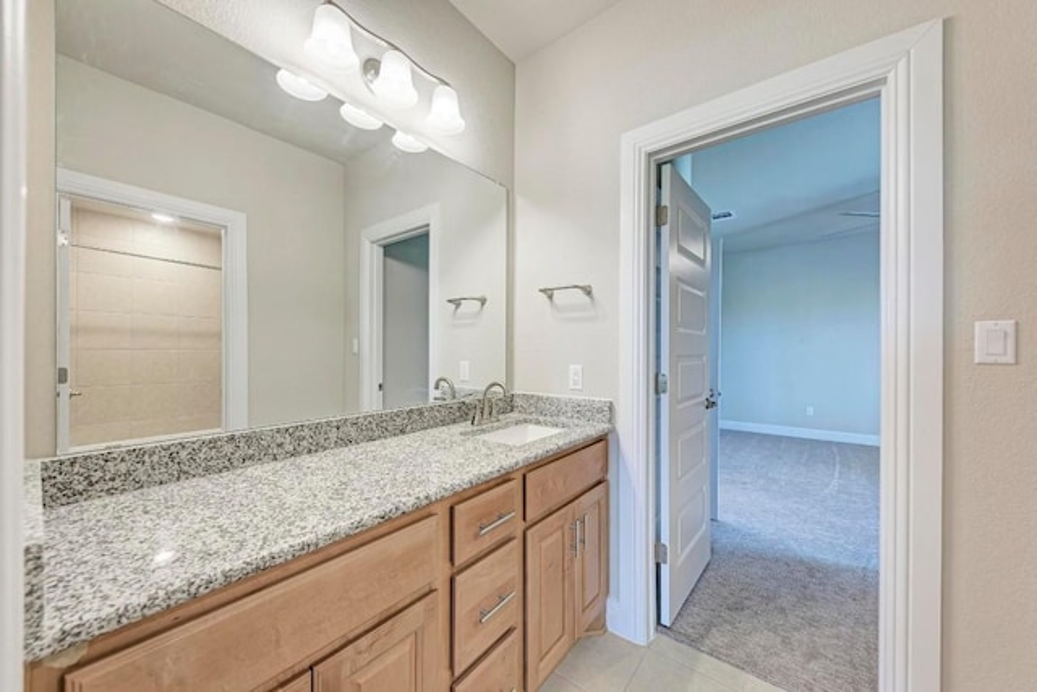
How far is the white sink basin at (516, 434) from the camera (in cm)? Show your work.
Edges: (479, 436), (562, 431)
Physical size ~ 35.1 cm
Size in pixels = sqrt((562 - 479)**2 + (436 - 431)**2) = 83 px
Focal length ~ 410 px
Distance from the camera = focal length * physical size / size in pixels = 410 * 35.1 / 83 = 173.4 cm
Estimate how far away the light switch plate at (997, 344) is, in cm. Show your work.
Edges: (995, 320), (995, 364)
Physical size ~ 11.4 cm
Size in pixels = 364 - 320 = 44 px
Distance from the camera = focal length * physical size / size in pixels = 410 * 11.4 / 44 = 106.2 cm
